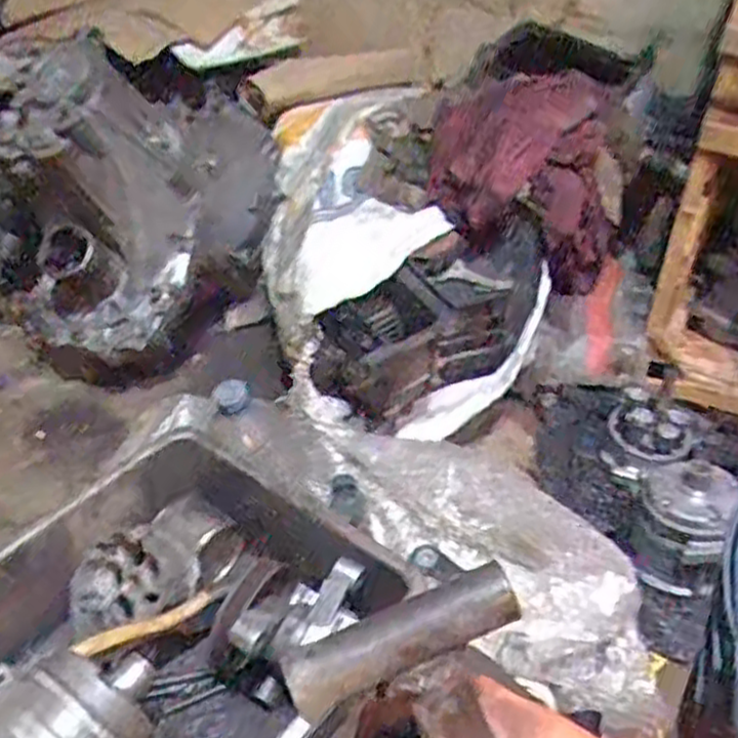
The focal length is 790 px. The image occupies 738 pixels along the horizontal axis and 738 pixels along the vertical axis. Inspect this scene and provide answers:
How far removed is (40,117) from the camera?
0.960 m

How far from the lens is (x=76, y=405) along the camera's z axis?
3.761ft

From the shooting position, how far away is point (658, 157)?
90.3cm

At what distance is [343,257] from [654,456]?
49.6 centimetres

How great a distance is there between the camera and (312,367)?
101.1 cm

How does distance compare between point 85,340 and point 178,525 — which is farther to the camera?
point 85,340

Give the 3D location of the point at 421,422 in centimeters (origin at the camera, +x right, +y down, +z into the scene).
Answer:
(7.5, 7.7, 112.4)

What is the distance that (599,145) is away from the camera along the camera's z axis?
96.3 centimetres

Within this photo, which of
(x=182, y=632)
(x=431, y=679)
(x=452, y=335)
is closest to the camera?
(x=431, y=679)

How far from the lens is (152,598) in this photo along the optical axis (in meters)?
0.684

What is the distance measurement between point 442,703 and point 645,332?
966 millimetres

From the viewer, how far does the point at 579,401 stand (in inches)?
43.51

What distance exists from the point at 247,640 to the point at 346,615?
0.277 ft

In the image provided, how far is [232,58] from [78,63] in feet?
1.200

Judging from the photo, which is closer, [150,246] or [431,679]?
[431,679]

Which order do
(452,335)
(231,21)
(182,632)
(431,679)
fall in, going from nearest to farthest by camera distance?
(431,679) < (182,632) < (452,335) < (231,21)

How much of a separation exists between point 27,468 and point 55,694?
25.29 inches

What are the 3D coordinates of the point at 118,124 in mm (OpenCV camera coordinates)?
(-319, -311, 1000)

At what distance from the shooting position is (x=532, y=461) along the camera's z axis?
1094 mm

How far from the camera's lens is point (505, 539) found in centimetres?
91.8

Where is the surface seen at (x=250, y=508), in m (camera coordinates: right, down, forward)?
(-0.110, 0.130, 0.730)

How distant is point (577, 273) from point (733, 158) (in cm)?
23.9

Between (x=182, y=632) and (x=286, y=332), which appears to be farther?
(x=286, y=332)
